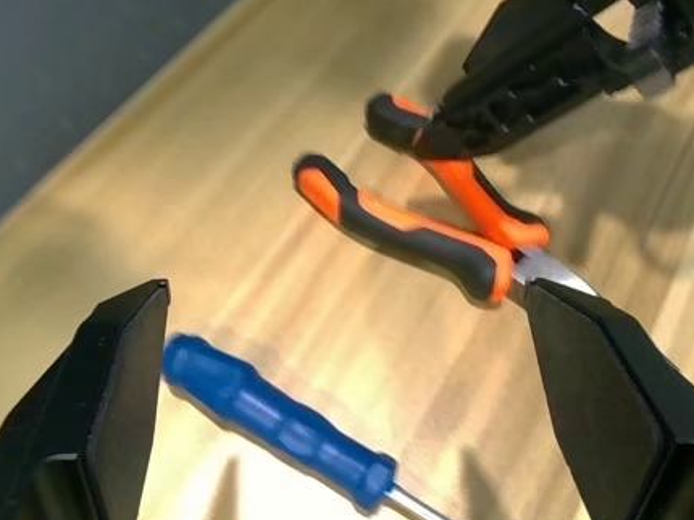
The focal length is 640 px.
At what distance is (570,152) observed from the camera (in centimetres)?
31.3

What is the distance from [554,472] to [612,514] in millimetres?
135

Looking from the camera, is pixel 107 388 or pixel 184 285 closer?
pixel 107 388

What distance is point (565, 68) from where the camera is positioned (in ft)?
0.75

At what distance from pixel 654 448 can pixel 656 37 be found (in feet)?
0.56

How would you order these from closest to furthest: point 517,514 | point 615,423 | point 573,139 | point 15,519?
point 15,519, point 615,423, point 517,514, point 573,139

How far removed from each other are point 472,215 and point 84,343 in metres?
0.20

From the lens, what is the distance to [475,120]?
0.26 meters

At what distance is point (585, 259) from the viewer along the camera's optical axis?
281mm

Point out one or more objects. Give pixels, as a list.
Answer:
- screwdriver (280, 420)

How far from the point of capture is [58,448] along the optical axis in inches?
3.04

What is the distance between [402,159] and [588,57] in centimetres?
9.6

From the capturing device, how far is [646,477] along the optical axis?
0.281 feet

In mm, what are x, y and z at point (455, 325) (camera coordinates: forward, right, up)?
(252, 43, -26)

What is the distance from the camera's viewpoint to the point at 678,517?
0.09 m

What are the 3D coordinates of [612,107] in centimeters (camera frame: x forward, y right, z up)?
(32.7, 13.4, 7.7)

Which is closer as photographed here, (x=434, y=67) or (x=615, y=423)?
(x=615, y=423)

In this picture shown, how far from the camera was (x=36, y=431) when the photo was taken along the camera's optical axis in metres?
0.08
